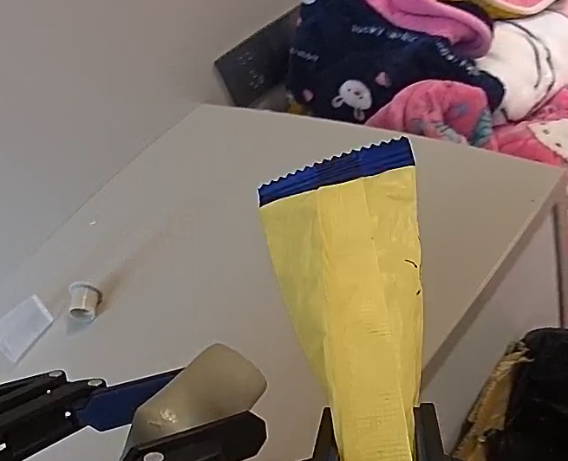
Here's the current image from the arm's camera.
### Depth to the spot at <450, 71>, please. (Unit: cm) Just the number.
54.4

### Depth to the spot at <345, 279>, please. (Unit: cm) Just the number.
13.1

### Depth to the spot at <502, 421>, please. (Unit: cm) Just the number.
36.3

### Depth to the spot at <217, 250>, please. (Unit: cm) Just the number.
43.2

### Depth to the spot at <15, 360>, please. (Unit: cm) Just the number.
45.9

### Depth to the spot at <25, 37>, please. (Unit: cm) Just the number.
52.8

